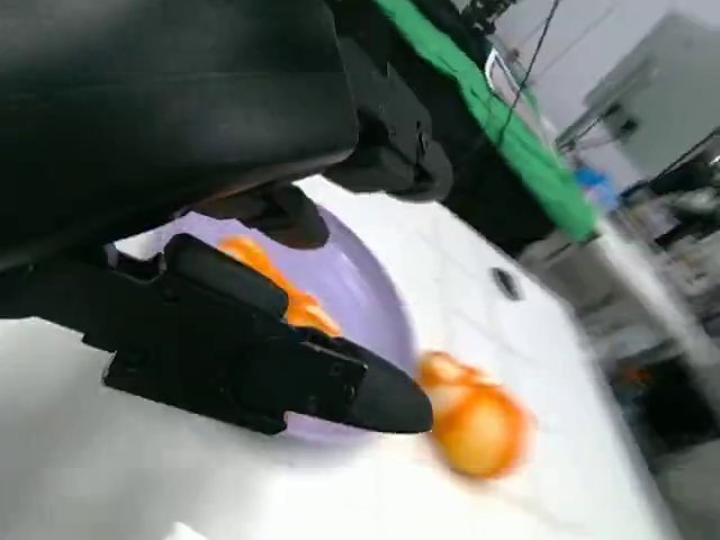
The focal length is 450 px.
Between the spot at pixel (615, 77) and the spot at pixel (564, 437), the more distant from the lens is the spot at pixel (615, 77).
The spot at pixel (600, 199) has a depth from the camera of 1280 millimetres.
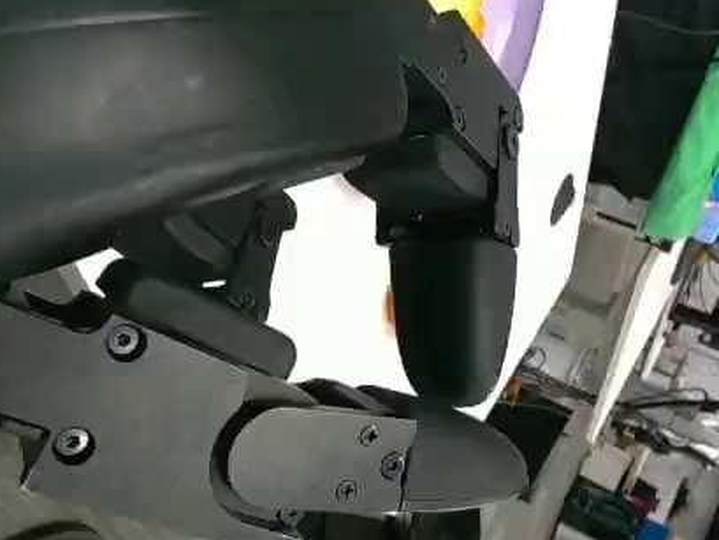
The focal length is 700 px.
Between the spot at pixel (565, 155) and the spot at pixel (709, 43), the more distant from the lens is the spot at pixel (709, 43).
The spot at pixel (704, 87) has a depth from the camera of 889 millimetres.
